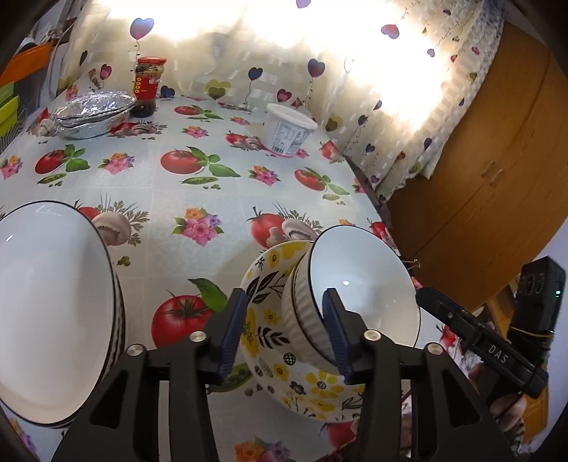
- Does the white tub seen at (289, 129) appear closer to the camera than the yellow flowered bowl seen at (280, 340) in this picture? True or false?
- false
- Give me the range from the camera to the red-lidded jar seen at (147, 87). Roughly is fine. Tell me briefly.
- Maybe 298 millimeters.
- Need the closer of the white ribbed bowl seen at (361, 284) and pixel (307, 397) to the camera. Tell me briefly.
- Pixel (307, 397) sits closer.
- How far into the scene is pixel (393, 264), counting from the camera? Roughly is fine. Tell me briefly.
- 183 millimeters, roughly.
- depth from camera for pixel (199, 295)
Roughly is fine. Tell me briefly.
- 189 millimeters.
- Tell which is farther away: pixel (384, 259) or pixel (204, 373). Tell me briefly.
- pixel (384, 259)
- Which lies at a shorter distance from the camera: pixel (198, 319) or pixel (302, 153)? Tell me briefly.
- Pixel (198, 319) is nearer.
